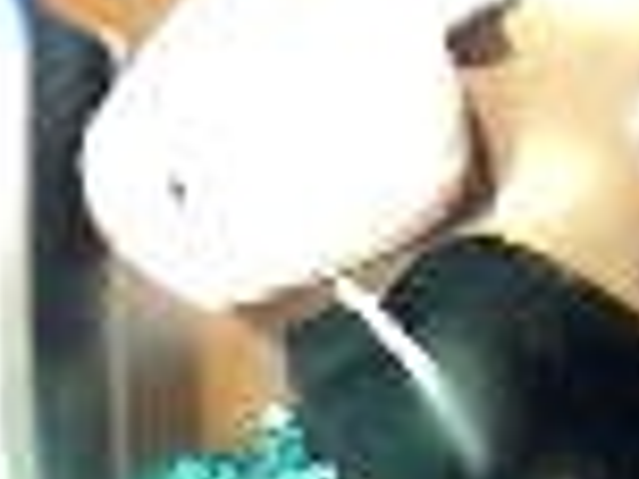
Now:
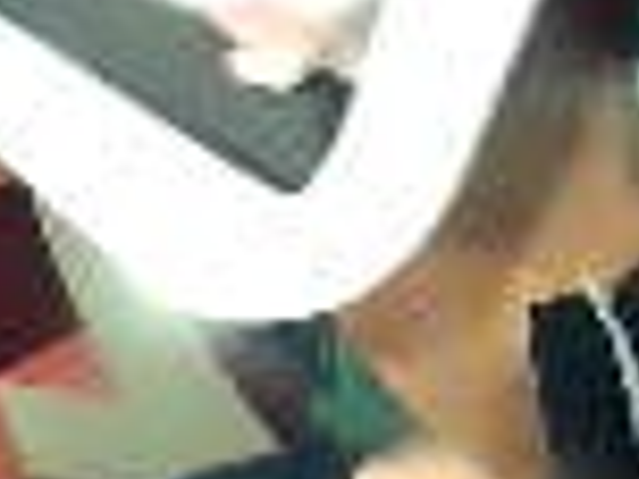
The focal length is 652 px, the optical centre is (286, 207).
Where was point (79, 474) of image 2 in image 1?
out of view
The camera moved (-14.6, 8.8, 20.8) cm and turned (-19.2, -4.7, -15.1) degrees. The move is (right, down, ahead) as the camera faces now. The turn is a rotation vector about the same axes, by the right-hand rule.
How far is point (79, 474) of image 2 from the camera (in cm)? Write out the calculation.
Match in image 1: out of view, so can't triangulate
Depth ≈ 119.9 cm
